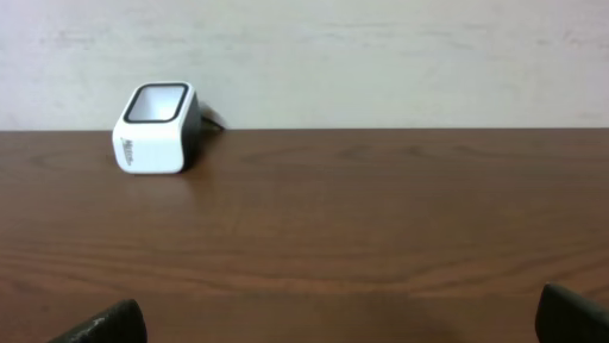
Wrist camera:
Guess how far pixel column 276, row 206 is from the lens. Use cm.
I'd say 43.0 centimetres.
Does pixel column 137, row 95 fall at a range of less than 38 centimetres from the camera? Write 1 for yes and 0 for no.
0
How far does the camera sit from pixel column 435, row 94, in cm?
Pixel column 435, row 94 sits about 57.7 centimetres away.
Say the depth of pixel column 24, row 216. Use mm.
I'd estimate 443 millimetres.
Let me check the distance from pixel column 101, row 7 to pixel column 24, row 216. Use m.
Just about 0.303 metres.
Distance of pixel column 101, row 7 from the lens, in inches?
Its depth is about 22.2 inches.
